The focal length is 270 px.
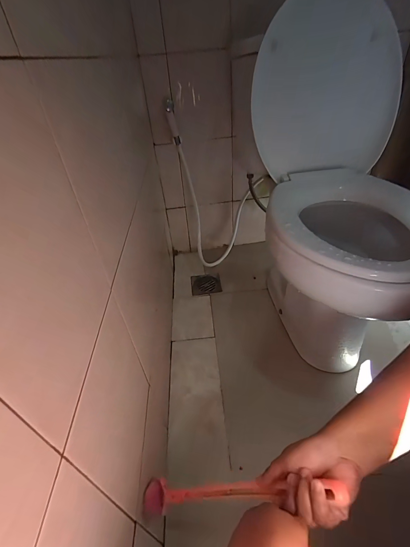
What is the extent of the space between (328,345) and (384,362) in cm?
22.4

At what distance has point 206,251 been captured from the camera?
51.00 inches

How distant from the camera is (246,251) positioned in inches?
48.29

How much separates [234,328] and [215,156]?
0.666m

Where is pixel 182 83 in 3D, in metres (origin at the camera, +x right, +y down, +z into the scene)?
(-0.069, -0.587, 0.846)

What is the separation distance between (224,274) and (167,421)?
1.937 ft

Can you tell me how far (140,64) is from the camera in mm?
770

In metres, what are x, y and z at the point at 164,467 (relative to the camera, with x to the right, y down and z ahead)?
(-0.087, 0.416, 0.588)

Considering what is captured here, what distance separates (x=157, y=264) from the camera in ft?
3.521

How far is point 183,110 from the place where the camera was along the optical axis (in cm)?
94.1

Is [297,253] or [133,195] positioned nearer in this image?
[297,253]

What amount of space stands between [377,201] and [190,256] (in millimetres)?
755

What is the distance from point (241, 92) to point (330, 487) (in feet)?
3.325

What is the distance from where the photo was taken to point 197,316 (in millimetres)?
969

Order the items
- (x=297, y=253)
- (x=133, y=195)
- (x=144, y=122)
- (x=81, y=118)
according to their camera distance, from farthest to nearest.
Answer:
(x=133, y=195), (x=144, y=122), (x=81, y=118), (x=297, y=253)

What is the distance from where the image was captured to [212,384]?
29.90 inches

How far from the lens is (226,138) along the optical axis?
40.04 inches

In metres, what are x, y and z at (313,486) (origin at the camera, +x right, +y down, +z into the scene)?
(0.112, 0.221, 0.284)

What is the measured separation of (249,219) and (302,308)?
529 mm

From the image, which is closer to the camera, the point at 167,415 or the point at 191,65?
the point at 167,415

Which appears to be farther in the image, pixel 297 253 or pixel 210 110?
pixel 210 110

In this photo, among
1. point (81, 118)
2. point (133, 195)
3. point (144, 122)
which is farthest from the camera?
point (133, 195)

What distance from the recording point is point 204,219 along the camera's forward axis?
1202mm
